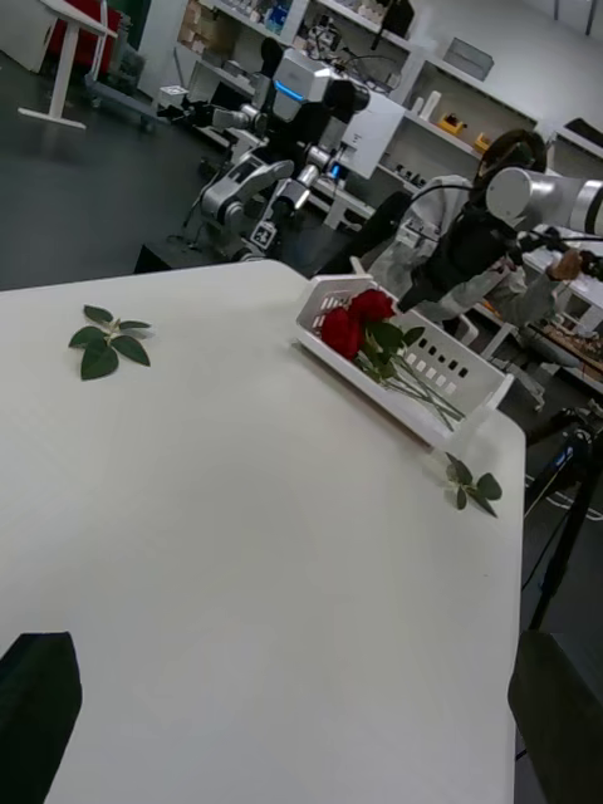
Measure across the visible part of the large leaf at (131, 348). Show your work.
Actual span: about 5.0 cm
Edge pixels: (115, 338), (149, 360)
Span in the image = sqrt((149 - 115)^2 + (360 - 338)^2) = 40 px
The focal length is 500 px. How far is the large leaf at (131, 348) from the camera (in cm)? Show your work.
Distance = focal length * actual span / span in the image = 500 * 5.0 / 40 = 62.5 cm
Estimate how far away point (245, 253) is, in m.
2.407
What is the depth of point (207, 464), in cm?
53.0
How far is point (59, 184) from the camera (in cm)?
305.0
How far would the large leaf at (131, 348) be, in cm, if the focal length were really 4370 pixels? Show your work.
Distance = focal length * actual span / span in the image = 4370 * 5.0 / 40 = 546.2 cm
